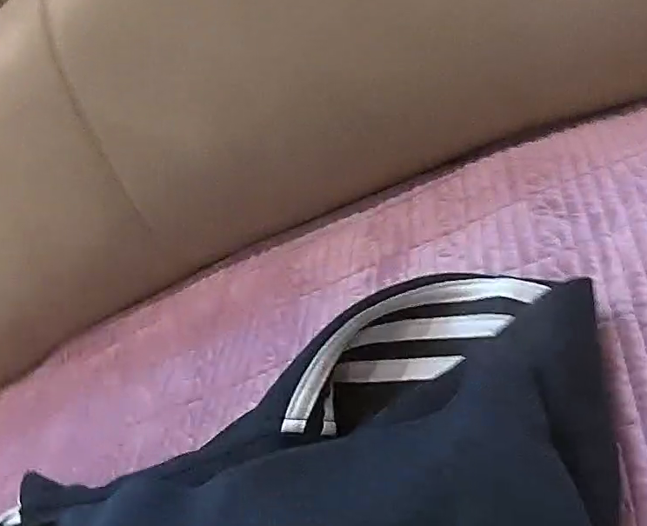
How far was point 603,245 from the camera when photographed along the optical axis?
1.060 feet

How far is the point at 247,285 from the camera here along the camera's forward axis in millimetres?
529

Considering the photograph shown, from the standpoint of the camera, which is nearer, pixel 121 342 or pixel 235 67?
pixel 235 67

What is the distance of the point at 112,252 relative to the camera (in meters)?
0.586

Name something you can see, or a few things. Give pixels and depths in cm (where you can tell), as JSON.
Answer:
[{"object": "tan headboard", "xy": [424, 30], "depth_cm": 42.6}, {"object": "navy garment", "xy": [433, 482]}]

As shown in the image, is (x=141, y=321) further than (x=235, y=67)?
Yes

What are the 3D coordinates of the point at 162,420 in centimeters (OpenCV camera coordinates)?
(-12.2, 11.0, 45.6)

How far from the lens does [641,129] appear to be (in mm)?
392

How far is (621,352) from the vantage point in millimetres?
261

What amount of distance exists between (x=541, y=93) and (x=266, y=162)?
21.1 centimetres

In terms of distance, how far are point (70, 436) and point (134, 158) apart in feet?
0.802

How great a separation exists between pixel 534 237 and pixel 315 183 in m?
0.197

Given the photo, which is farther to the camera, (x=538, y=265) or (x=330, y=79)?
(x=330, y=79)

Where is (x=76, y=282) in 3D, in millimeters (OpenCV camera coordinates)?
(-251, 10, 620)

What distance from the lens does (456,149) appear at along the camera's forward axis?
1.539 feet

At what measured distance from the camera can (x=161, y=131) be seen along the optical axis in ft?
1.666

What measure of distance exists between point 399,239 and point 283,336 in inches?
4.11

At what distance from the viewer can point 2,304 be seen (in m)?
0.657
